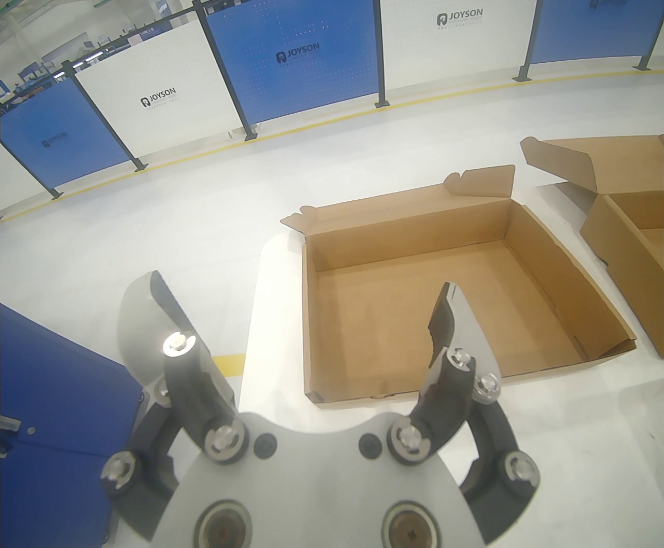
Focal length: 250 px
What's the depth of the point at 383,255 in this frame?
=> Roughly 39.7 centimeters
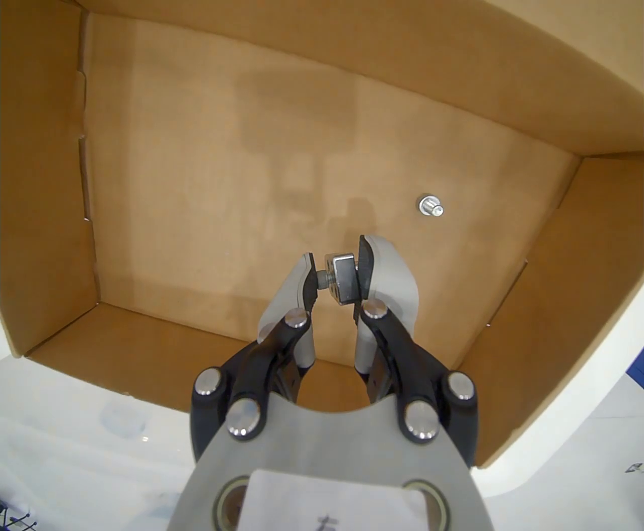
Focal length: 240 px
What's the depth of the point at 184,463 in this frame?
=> Roughly 28.9 centimeters
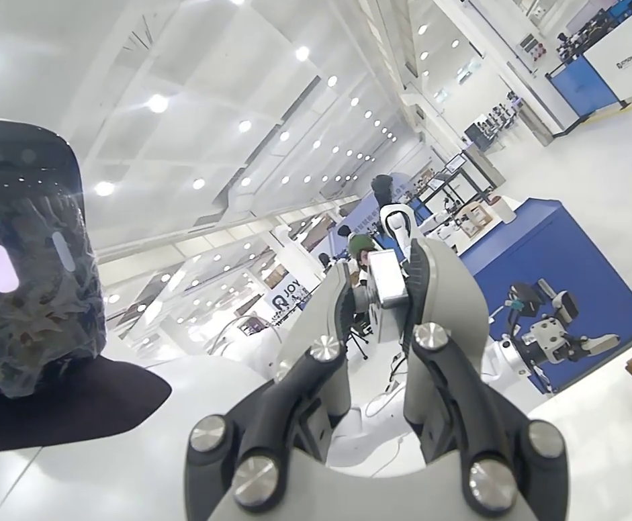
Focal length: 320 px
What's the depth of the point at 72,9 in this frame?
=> Roughly 275.8 centimeters
